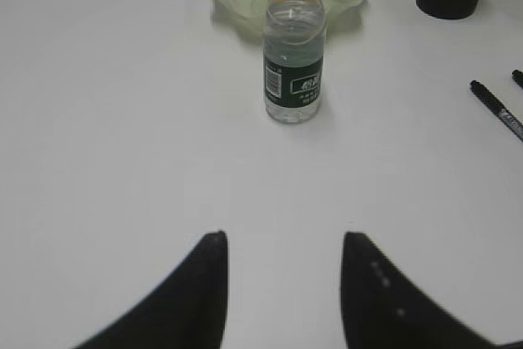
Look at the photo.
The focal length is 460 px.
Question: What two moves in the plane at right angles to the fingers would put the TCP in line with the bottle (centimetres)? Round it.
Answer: right: 1, then up: 3

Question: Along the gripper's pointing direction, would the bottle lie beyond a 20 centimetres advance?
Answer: Yes

